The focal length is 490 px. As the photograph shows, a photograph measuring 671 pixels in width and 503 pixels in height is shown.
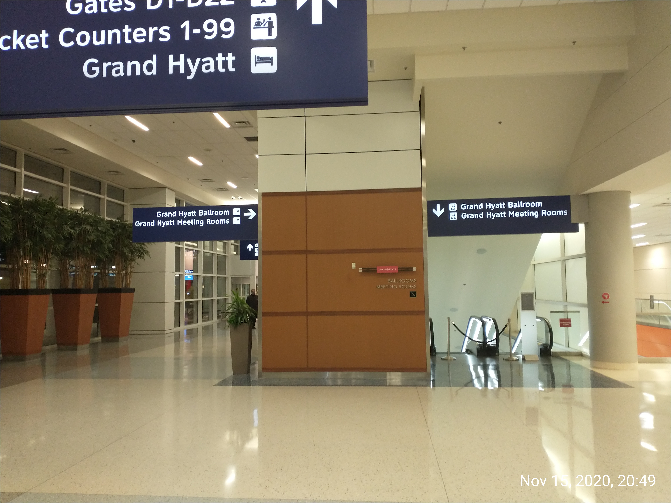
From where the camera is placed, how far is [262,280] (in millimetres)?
7551

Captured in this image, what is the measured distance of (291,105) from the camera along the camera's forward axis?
2359 millimetres

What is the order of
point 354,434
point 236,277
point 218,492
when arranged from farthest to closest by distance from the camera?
1. point 236,277
2. point 354,434
3. point 218,492

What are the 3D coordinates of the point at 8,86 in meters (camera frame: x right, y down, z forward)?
(-1.64, -0.83, 2.44)

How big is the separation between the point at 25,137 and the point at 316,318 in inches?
294

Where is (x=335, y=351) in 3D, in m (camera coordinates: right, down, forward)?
(0.00, 1.53, 7.43)

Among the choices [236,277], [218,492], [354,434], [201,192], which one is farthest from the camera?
[236,277]

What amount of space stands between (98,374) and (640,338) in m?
11.6

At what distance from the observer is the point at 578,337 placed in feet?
33.1

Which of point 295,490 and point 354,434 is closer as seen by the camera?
point 295,490

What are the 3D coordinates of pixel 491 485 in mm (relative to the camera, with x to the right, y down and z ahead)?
(1095, 1637, 3395)

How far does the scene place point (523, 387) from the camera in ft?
21.9

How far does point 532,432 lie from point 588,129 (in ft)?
19.7

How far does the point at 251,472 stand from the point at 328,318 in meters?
3.85

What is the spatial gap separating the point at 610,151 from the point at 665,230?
15141 mm

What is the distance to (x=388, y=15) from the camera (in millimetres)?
6848

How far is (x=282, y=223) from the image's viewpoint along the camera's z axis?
761cm

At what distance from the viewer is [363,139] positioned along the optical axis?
7543mm

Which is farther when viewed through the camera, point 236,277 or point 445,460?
point 236,277

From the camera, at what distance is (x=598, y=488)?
3355 millimetres

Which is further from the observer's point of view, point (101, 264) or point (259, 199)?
point (101, 264)

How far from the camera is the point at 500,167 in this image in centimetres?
991

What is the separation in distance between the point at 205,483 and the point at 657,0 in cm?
751
